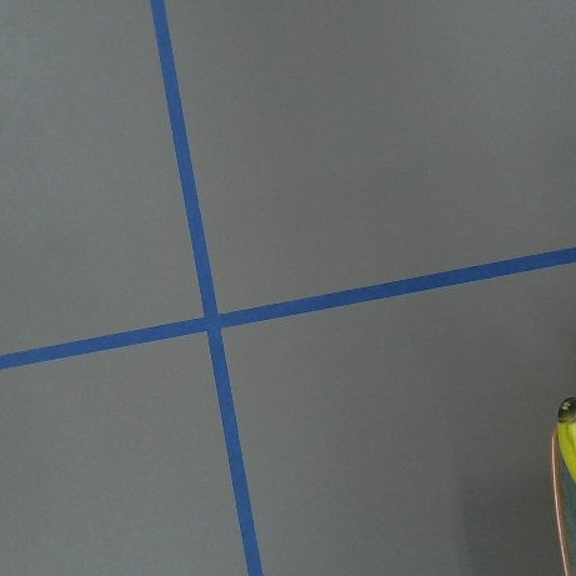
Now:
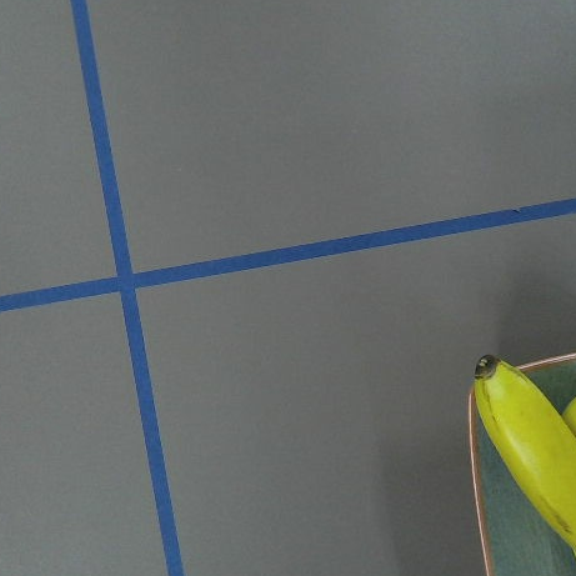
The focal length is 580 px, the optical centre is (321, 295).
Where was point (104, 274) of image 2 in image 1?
[191, 314]
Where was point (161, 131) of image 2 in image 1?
[244, 179]
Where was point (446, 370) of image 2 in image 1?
[526, 408]
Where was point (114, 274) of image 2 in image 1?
[201, 314]
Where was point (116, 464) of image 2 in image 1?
[204, 495]
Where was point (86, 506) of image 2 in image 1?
[177, 535]
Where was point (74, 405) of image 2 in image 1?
[165, 438]
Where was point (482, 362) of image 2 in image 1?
[565, 406]
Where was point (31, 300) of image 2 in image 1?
[127, 339]
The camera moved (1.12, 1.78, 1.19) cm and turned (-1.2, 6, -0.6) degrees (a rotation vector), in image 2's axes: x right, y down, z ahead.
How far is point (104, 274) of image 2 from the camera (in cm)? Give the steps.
Same point in image 1: (191, 314)
Lens distortion: small
Corrected for the turn = (191, 314) rotated by (1.2, -6, 0.6) degrees = (125, 300)
Shift in y = 300 - 274 = 26 px
Pixels from centre = 300 - 295 = 5 px
Depth = (focal length * move down - pixels from centre * move ahead) / shift = (580 * 1.78 - 5 * 1.19) / 26 = (1032.4 - 5.95) / 26 = 1026.45 / 26 = 39.5 cm
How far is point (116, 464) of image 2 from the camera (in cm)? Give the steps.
Same point in image 1: (204, 495)
Lens distortion: small
Corrected for the turn = (204, 495) rotated by (1.2, -6, 0.6) degrees = (138, 485)
Shift in x = 138 - 116 = 22 px
Pixels from centre = 138 - 321 = -183 px
Depth = (focal length * move right - pixels from centre * move ahead) / shift = (580 * 1.12 - (-183) * 1.19) / 22 = (649.6 - (-217.77)) / 22 = 867.37 / 22 = 39.4 cm
